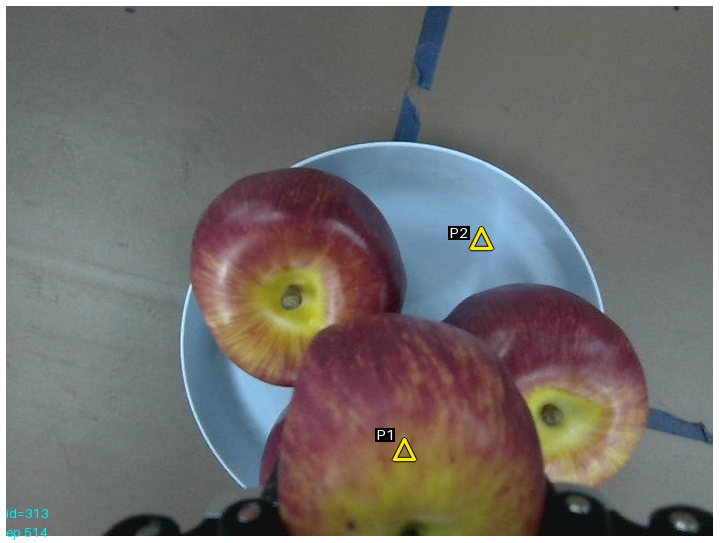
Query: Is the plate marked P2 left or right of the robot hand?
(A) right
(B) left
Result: A
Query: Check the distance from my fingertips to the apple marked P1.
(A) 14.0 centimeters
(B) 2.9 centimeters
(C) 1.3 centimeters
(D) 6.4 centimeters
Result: D
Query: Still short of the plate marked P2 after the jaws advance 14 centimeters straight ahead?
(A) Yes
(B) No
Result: B
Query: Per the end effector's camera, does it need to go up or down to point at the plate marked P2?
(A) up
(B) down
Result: A
